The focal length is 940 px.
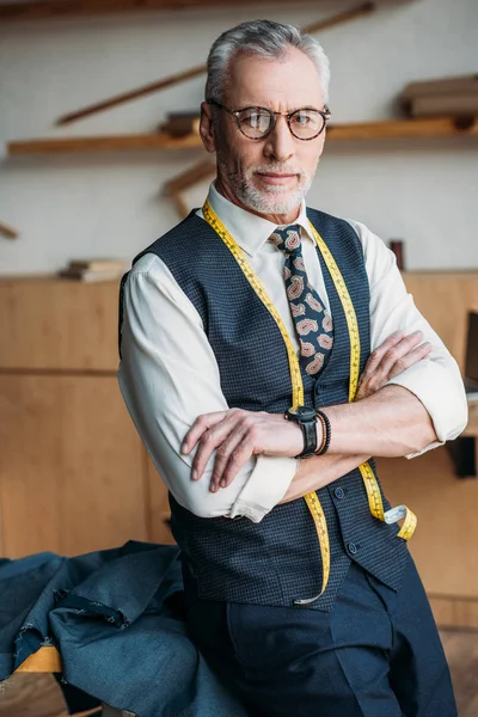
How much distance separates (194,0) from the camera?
385cm

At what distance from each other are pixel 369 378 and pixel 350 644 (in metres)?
0.48

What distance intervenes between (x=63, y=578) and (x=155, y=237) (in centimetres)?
242

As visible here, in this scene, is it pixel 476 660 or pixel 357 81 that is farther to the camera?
pixel 357 81

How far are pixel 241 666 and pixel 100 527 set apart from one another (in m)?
2.44

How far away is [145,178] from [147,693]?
285 centimetres

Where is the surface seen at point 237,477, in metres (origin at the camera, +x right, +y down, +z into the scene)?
(0.00, 0.19, 1.54)

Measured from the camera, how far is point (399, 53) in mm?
3771

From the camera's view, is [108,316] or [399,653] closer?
[399,653]

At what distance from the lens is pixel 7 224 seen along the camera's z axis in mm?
4383

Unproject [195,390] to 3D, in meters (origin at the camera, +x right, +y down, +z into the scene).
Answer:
(-0.07, 0.05, 1.56)

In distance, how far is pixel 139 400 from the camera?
1604mm

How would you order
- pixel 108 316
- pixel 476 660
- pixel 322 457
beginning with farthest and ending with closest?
1. pixel 108 316
2. pixel 476 660
3. pixel 322 457

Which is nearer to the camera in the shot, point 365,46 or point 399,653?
point 399,653

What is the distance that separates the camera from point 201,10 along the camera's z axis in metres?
3.94

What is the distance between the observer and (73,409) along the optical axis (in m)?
3.91

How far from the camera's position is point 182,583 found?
6.44 feet

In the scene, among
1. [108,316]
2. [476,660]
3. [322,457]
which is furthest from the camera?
[108,316]

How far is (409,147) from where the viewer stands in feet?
12.6

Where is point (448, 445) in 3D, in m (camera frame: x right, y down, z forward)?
(0.71, 0.30, 3.21)

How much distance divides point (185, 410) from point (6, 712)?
6.78ft

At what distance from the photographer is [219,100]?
67.0 inches

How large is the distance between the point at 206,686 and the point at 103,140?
2800 millimetres
